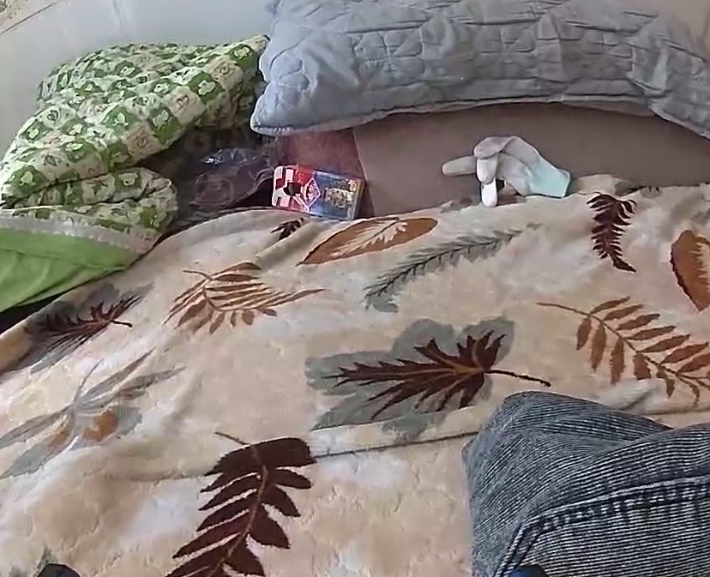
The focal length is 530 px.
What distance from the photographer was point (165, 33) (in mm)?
864

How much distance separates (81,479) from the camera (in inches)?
10.50

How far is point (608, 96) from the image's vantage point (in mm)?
601

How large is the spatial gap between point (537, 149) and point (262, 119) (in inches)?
13.95

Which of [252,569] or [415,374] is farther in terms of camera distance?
[415,374]

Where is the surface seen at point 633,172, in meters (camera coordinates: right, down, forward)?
(0.399, -0.189, 0.678)

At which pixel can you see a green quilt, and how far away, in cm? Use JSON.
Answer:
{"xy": [111, 134], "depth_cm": 60.7}

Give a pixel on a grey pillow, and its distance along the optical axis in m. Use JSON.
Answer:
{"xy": [489, 57], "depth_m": 0.575}

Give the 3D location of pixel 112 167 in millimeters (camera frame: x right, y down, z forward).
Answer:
(-298, -169, 614)

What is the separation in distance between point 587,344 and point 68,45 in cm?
101.2

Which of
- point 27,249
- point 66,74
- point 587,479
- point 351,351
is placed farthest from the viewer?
point 66,74

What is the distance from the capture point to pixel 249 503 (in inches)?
9.98

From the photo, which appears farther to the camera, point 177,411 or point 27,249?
point 27,249

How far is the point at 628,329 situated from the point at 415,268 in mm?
207

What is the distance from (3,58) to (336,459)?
3.507ft

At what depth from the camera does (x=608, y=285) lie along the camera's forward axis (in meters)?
0.427

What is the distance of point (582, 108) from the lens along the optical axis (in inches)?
25.25

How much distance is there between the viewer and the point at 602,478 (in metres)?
0.170

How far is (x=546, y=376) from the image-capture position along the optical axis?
12.66 inches
